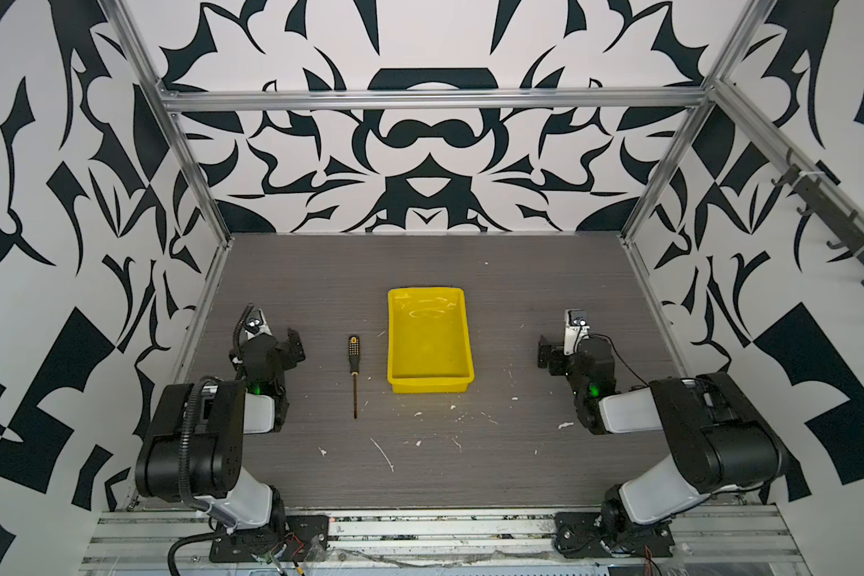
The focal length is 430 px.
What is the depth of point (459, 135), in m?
1.041
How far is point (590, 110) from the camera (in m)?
0.996
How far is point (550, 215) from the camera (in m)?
1.240
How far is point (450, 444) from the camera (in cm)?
86.2
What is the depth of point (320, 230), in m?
1.267
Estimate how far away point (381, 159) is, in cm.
109.6
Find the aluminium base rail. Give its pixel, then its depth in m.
(457, 529), 0.765 m
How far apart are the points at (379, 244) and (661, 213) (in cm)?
77.1
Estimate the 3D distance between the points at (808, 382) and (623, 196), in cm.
62.4
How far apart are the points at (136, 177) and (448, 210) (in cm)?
75.9
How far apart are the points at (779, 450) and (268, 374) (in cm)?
69.5
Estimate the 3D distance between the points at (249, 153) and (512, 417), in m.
0.881
